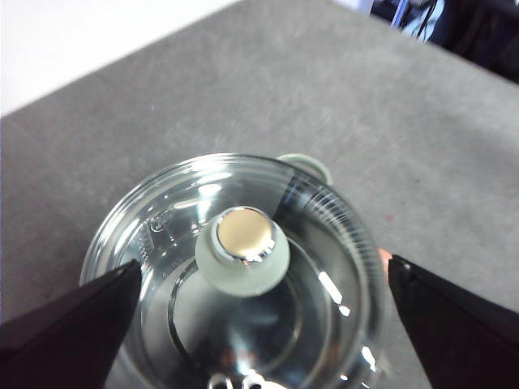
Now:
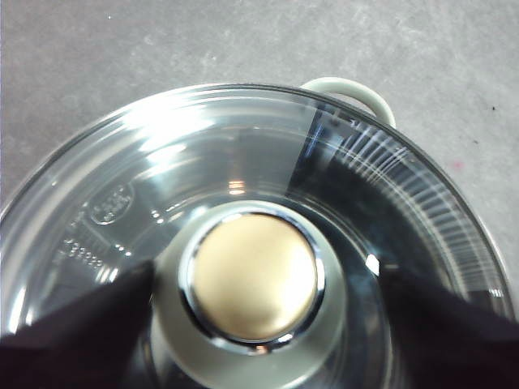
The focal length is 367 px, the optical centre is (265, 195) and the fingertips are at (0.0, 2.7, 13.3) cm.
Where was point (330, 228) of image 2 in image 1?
[297, 249]
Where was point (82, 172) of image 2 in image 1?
[155, 193]
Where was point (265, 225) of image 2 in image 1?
[252, 216]
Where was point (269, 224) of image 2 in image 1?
[255, 214]
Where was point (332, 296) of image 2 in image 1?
[280, 252]
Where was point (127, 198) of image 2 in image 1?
[169, 217]
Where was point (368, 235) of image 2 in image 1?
[319, 255]
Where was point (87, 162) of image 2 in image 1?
[159, 189]
